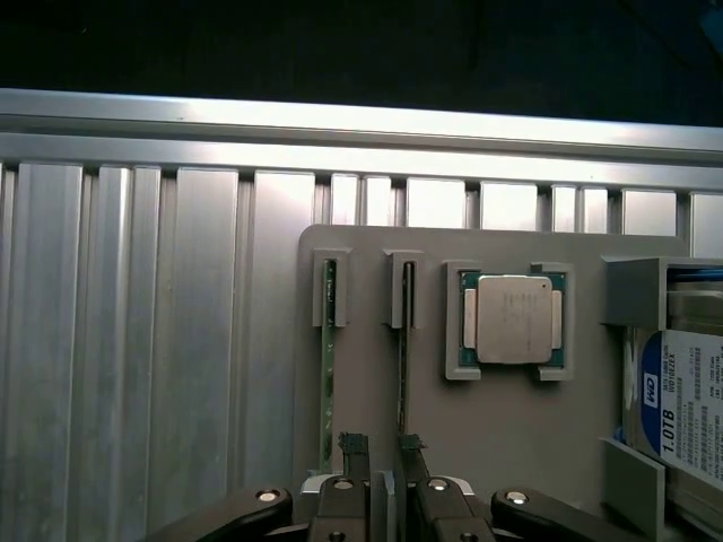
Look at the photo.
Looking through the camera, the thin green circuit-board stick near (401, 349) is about 21 cm away.
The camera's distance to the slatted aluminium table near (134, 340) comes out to 23 cm.
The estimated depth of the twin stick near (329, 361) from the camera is 21 cm.
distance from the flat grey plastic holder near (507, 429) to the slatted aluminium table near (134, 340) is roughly 20 cm
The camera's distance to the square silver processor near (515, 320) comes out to 21 cm.
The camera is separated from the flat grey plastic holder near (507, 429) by 23 cm.
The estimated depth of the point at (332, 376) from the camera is 21 cm.
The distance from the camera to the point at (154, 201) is 23 cm.
